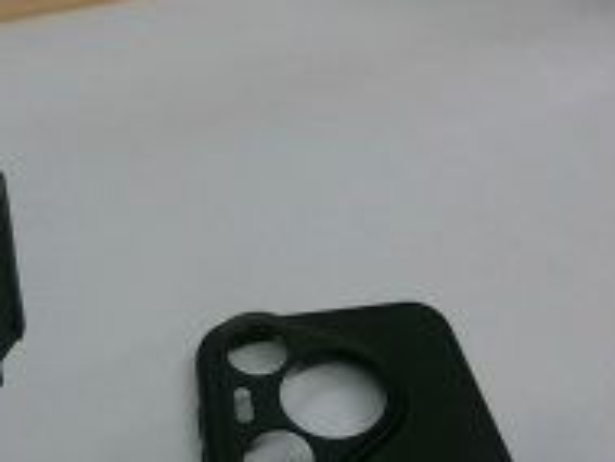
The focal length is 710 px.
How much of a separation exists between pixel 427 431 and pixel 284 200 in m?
0.118

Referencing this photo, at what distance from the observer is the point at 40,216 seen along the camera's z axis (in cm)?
26.6

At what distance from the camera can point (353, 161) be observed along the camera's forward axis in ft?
0.982

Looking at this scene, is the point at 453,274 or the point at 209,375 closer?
the point at 209,375

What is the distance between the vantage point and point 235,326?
8.35 inches

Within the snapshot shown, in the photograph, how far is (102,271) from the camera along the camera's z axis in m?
0.244

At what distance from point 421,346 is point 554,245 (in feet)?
0.270

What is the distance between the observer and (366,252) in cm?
25.6

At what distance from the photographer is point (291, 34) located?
0.397m

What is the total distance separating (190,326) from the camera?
22.6 centimetres

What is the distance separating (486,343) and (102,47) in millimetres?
263

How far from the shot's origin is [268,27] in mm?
402

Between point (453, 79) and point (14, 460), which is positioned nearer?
point (14, 460)

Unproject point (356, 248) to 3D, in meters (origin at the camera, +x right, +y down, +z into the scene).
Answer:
(0.018, 0.006, 0.257)

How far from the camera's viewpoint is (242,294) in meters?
0.238

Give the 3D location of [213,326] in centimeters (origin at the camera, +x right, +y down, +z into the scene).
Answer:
(-2.8, 2.8, 21.3)

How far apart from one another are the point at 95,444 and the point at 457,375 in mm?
101

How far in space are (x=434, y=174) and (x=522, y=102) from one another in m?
0.081

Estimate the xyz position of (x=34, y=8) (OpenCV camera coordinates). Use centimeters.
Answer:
(-18.3, -14.9, 46.0)

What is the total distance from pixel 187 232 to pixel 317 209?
1.99 inches

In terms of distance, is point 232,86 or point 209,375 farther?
point 232,86

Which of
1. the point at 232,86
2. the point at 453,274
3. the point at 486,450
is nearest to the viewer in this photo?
the point at 486,450

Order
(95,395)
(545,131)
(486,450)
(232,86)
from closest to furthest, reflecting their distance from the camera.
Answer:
(486,450) → (95,395) → (545,131) → (232,86)
